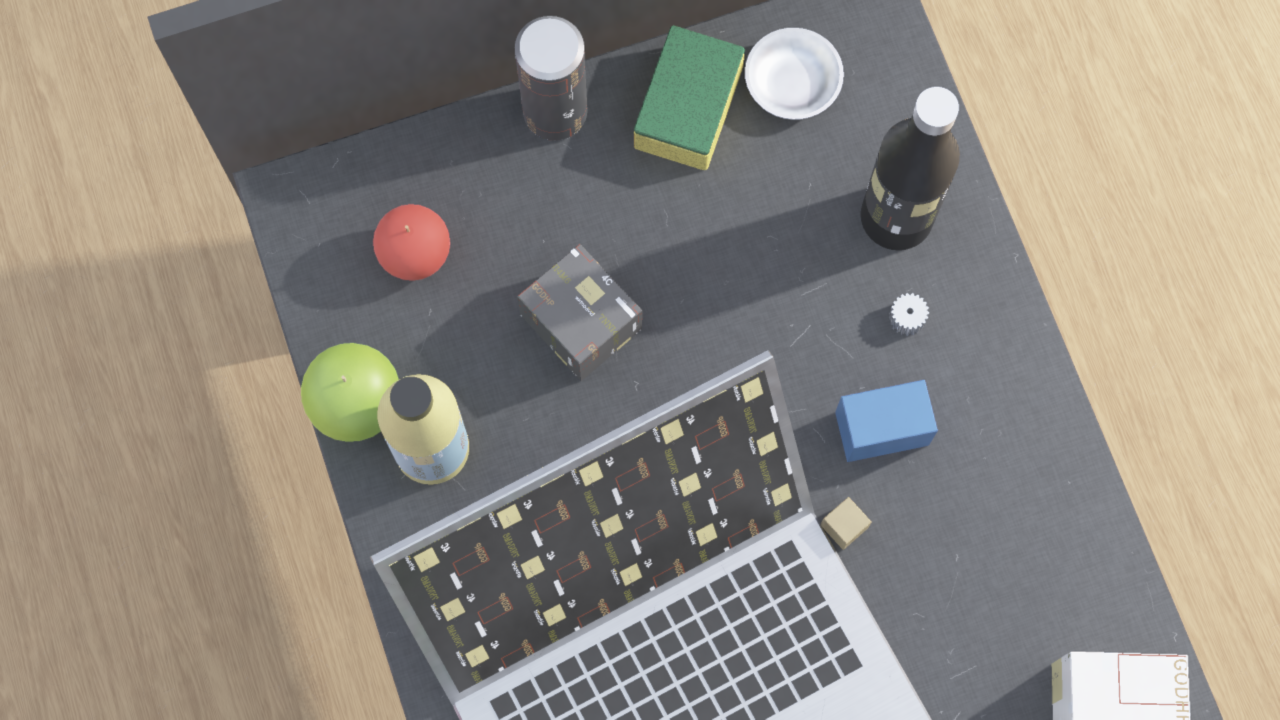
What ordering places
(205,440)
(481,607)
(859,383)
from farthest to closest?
(205,440) > (859,383) > (481,607)

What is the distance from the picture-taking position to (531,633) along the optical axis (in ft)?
5.110

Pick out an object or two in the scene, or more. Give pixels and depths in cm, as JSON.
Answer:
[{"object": "gear", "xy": [908, 314], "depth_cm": 164.9}, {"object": "sponge", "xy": [688, 97], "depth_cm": 167.5}]

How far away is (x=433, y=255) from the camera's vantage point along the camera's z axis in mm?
1635

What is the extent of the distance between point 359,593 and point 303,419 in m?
0.204

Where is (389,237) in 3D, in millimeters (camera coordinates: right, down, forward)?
(-197, -96, 1630)

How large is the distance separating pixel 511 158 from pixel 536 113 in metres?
0.062

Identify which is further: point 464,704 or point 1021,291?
point 1021,291

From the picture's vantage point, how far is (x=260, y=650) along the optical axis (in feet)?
7.239

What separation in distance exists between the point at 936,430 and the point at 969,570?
0.115 m

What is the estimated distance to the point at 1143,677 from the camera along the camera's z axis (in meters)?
1.521

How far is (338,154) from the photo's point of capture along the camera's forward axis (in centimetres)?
170.4

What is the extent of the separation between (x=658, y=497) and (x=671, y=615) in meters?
0.121

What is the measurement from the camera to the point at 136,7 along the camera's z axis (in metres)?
2.404

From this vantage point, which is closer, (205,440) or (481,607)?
(481,607)

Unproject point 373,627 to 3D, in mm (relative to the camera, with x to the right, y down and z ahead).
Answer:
(-284, 285, 2213)

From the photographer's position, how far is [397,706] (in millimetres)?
2191

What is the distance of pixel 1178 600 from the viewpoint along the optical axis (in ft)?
7.298
